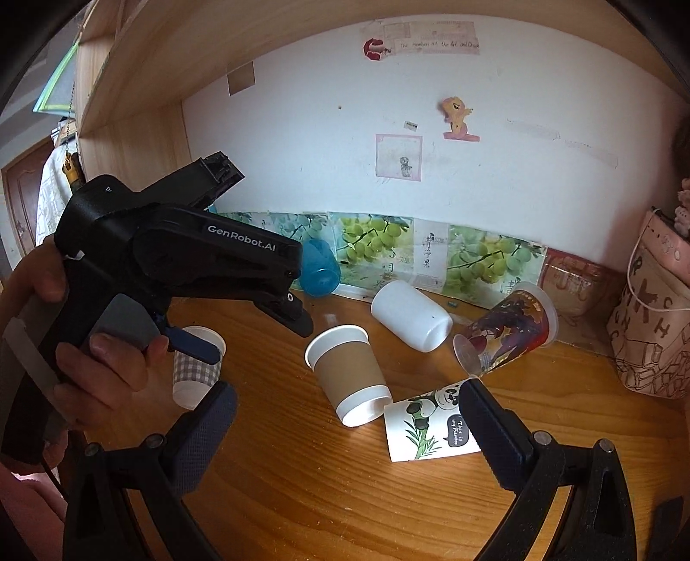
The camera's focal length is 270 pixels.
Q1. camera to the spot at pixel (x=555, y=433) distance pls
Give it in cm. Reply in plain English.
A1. The depth of the spot at pixel (x=555, y=433) is 19.3 cm.

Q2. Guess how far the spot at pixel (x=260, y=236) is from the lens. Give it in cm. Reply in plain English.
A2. The camera is separated from the spot at pixel (x=260, y=236) by 11.6 cm.

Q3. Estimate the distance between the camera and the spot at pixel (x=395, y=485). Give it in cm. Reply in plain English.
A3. The image puts the spot at pixel (x=395, y=485) at a depth of 19.2 cm.

